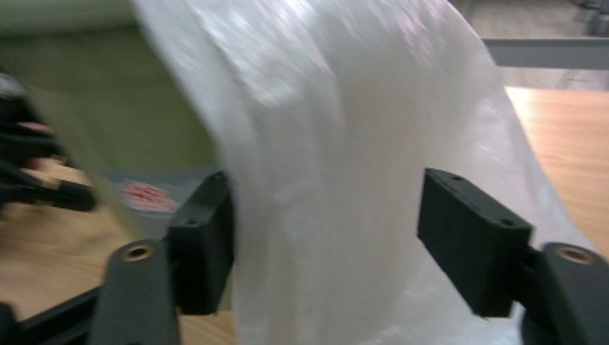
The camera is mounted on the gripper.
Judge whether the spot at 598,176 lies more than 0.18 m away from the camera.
Yep.

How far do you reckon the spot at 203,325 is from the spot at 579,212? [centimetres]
Around 31.4 cm.

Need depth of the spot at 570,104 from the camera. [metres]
Around 0.432 m.

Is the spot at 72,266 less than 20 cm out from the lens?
Nope.

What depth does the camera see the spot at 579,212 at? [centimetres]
Around 26.3 cm.

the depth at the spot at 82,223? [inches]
Around 12.3 in.

